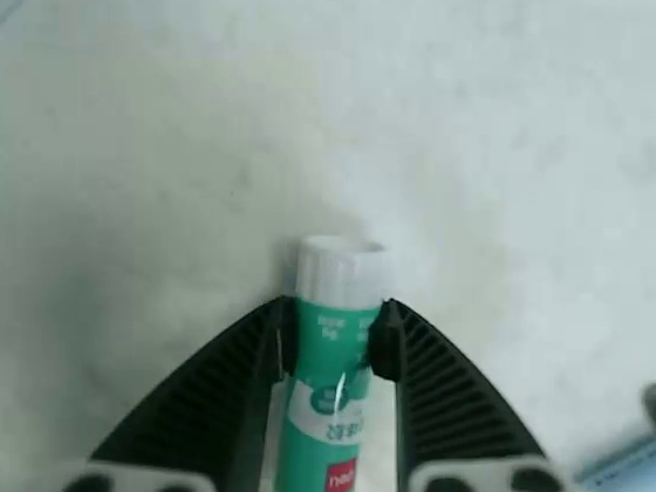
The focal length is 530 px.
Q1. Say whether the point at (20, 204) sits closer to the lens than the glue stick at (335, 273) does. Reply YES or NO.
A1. NO

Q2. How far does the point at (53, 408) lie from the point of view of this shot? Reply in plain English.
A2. Seen from the camera, the point at (53, 408) lies at a depth of 6.8 inches.

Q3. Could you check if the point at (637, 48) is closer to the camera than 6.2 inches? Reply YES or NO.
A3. YES

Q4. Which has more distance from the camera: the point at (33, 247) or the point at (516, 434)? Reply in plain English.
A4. Measured from the camera, the farther of the point at (516, 434) and the point at (33, 247) is the point at (33, 247).

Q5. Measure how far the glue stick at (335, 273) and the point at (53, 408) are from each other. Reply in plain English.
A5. The vector from the glue stick at (335, 273) to the point at (53, 408) has a length of 4.3 inches.

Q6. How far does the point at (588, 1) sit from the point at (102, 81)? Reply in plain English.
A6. The straight-line distance between the point at (102, 81) and the point at (588, 1) is 4.8 inches.

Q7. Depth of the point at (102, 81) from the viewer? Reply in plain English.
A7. The range from the camera to the point at (102, 81) is 5.6 inches.

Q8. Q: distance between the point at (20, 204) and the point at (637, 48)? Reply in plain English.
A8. The point at (20, 204) and the point at (637, 48) sit about 6.6 inches from each other.

